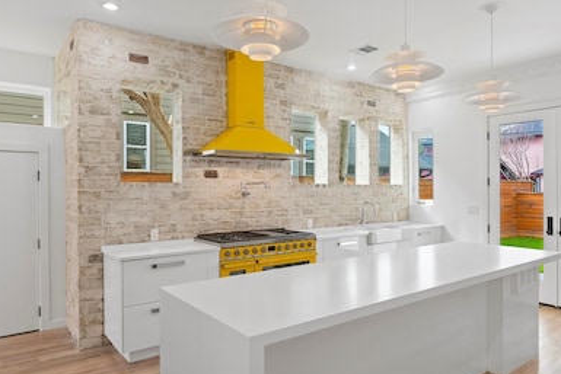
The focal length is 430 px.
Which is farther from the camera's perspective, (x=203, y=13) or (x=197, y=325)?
(x=203, y=13)

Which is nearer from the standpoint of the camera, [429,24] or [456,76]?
[429,24]

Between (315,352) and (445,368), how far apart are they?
127cm

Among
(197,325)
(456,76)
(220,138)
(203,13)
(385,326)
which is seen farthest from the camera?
(456,76)

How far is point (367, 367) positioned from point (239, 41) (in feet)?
6.18

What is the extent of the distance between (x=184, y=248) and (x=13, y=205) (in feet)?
6.13

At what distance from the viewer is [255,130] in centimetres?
467

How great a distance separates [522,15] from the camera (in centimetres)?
379

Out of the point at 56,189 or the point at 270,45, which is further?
the point at 56,189

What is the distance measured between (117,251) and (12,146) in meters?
1.64

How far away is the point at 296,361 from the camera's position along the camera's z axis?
6.93ft

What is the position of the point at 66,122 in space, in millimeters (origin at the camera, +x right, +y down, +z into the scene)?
(-2222, -668, 4499)

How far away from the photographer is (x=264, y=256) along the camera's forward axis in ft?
14.1

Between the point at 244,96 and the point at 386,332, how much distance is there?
9.79 feet

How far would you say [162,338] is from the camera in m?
2.29

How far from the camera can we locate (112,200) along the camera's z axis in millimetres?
4078

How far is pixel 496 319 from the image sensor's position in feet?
10.5

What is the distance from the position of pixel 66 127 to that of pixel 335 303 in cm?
372

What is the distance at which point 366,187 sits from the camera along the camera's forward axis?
20.5 ft

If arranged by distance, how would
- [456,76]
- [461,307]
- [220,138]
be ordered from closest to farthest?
1. [461,307]
2. [220,138]
3. [456,76]

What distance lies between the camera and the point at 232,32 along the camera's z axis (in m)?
2.02

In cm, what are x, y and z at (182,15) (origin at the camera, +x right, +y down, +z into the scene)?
(-86, -152, 381)

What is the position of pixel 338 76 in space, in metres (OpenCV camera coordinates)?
(0.80, -1.52, 5.85)
